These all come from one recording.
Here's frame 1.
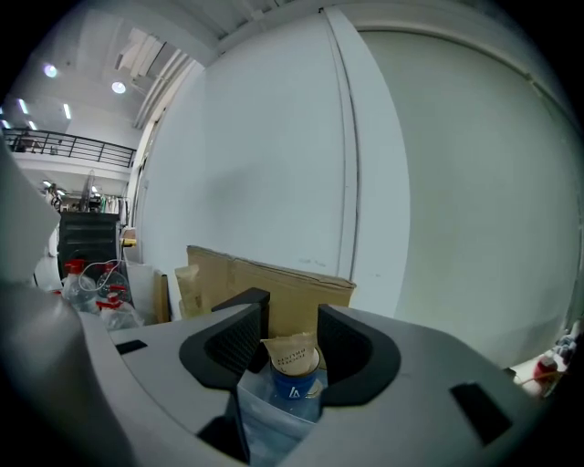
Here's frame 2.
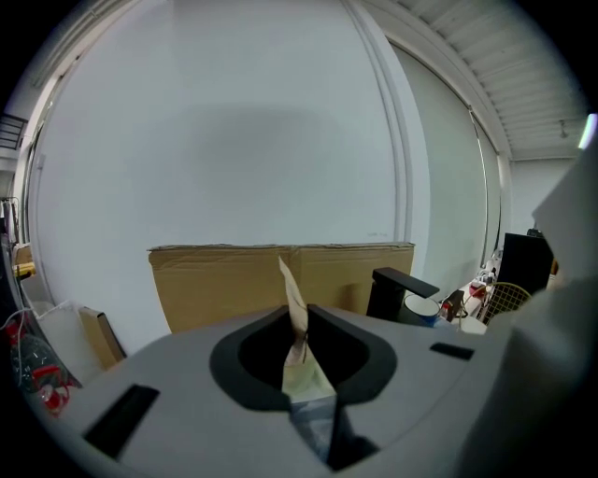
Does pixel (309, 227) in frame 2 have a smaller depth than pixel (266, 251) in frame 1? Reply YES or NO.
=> YES
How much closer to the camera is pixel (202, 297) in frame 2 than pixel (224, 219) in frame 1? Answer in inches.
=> 6.3 in
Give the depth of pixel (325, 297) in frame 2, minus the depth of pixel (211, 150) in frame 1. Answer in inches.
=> -6.5 in
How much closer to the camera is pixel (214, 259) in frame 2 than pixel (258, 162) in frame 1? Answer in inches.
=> 4.5 in
